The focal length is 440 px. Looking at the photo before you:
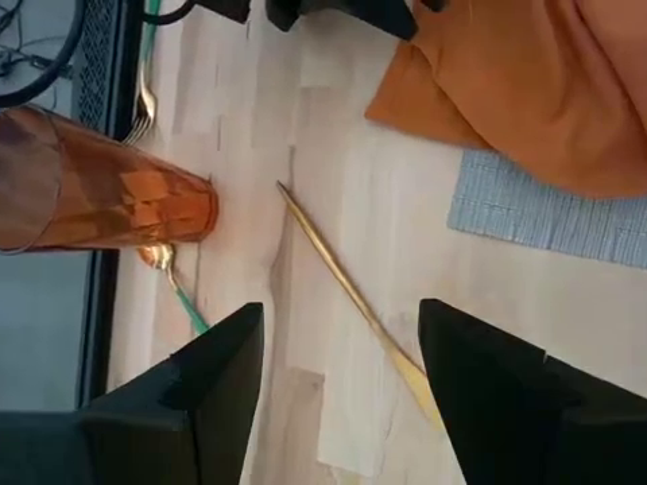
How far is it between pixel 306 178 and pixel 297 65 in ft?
0.308

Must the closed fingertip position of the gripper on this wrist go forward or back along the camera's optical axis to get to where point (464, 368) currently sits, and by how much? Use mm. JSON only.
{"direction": "back", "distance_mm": 27}

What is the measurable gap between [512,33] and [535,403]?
0.916 ft

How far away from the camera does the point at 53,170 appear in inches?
9.92

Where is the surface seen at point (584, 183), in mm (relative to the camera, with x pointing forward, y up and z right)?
(259, 34, 151)

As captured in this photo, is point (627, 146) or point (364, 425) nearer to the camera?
point (627, 146)

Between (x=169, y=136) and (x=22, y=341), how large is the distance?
5.684 ft

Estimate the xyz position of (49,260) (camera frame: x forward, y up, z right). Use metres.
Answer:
(1.640, -0.071, -1.068)

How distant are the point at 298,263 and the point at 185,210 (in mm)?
99

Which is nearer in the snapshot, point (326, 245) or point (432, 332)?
point (432, 332)

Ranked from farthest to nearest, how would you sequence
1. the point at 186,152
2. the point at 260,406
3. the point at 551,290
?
the point at 186,152 > the point at 260,406 > the point at 551,290

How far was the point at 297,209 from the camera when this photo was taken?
341 mm

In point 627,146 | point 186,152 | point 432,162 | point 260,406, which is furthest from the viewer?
point 186,152

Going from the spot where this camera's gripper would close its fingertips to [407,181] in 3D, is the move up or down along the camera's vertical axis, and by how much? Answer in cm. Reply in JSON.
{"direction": "up", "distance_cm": 6.4}

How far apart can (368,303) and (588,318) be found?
13.7cm

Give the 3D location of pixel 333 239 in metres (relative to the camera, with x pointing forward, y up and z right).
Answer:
(0.334, 0.002, 0.007)

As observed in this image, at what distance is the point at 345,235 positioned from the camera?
0.330 m

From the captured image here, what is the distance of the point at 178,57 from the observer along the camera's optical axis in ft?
1.327

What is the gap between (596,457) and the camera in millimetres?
52

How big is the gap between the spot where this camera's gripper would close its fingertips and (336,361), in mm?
229

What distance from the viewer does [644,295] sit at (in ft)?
0.842

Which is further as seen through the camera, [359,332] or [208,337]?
[359,332]

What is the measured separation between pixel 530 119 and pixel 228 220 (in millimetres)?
238

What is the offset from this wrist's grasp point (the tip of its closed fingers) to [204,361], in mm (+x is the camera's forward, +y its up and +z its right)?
(-39, 1, -25)

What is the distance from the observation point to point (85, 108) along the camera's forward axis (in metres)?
0.433

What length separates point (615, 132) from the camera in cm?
25.2

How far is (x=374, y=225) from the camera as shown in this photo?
1.056 feet
